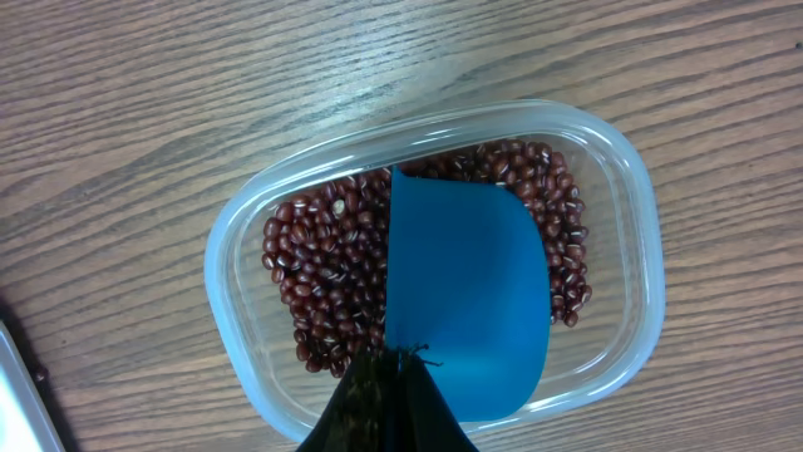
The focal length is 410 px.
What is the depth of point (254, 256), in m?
0.190
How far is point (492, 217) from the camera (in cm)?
12.1
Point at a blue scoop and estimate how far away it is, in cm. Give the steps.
Pixel: (469, 308)
Edge pixels: (386, 293), (549, 301)
Apparent size = sqrt((549 - 386)**2 + (301 - 293)**2) = 163 px
Real size ~ 4.6 cm
Distance = focal length * real size / apparent size = 410 * 4.6 / 163 = 11.6 cm
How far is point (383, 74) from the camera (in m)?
0.196
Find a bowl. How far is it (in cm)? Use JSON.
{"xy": [271, 377], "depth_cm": 15.9}
